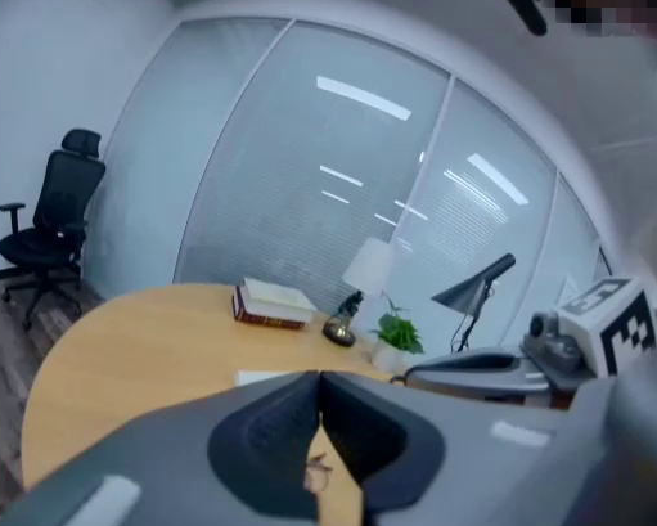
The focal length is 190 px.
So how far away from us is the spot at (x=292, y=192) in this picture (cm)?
96.0
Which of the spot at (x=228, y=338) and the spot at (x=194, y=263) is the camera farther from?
spot at (x=194, y=263)
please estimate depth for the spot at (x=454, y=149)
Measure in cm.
95.7
